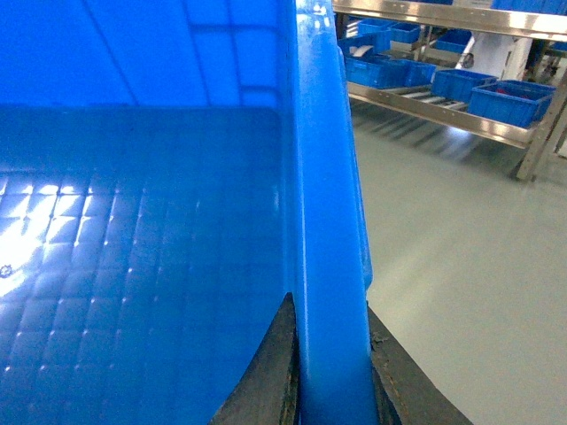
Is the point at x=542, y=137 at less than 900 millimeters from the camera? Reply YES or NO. NO.
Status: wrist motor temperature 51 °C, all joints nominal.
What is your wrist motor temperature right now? It is 51 °C.
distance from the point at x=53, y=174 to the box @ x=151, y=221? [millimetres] 99 millimeters.
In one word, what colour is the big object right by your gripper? Blue
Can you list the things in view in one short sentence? I can see a large blue bin-like object, a dark gripper tip, a pale floor, and a metal-framed conveyor with blue trays.
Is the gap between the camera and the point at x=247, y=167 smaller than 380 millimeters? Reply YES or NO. YES.
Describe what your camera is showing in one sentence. A glossy blue surface with a raised edge fills much of the view close to my dark gripper tip, with a pale floor and blue trays on a conveyor-like frame behind it.
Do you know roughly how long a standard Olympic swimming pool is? An Olympic swimming pool is 50 metres long.
